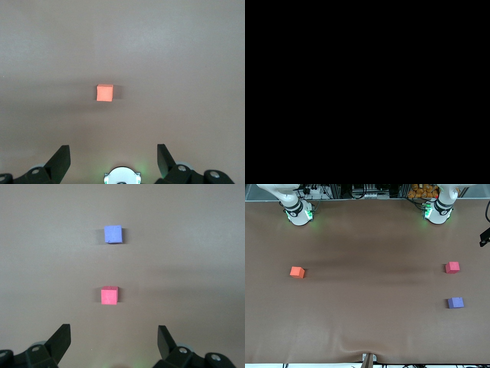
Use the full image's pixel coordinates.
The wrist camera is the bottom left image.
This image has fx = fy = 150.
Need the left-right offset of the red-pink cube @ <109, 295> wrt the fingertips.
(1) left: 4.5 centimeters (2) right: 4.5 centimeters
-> 1
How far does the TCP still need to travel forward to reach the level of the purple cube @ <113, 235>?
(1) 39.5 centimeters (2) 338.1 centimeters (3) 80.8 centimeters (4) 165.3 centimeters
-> 1
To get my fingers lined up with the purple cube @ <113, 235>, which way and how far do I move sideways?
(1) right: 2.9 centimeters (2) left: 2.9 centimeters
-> 2
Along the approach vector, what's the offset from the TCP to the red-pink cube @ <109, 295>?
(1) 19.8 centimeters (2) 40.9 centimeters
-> 2
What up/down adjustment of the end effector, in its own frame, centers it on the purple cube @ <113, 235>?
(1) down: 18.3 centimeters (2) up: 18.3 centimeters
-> 2
